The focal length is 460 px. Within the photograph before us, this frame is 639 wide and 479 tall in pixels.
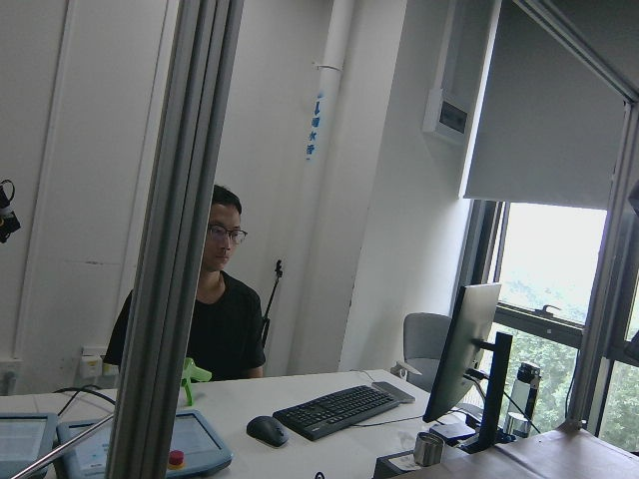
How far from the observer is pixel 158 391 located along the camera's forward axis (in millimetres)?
508

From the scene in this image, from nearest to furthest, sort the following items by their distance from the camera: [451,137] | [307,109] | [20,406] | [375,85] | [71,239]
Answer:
1. [20,406]
2. [71,239]
3. [375,85]
4. [451,137]
5. [307,109]

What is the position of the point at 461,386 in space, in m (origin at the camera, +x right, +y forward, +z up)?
(0.366, 1.199, -0.373)

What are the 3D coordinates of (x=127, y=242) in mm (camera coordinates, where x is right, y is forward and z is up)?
(-1015, 2447, -4)

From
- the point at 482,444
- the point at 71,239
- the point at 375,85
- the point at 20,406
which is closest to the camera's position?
the point at 20,406

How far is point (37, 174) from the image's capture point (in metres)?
2.16

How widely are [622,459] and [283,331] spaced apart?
6.289ft

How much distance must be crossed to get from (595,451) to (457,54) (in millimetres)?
2332

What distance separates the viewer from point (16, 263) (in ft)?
7.03

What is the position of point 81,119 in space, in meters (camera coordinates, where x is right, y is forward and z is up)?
(-1.156, 2.246, 0.596)

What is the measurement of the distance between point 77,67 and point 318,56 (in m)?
1.43

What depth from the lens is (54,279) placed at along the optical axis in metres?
2.25

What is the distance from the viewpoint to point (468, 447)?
3.909ft

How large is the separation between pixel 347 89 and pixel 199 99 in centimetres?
229.2

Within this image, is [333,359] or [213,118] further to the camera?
[333,359]

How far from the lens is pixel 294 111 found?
293.7 cm

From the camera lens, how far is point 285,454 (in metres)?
1.04

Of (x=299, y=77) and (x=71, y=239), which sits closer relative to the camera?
(x=71, y=239)

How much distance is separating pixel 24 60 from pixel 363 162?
65.97 inches

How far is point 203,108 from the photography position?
50.6cm

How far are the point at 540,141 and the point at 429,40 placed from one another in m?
0.84

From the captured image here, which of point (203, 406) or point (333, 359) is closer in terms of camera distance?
point (203, 406)

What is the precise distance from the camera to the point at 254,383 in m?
1.43
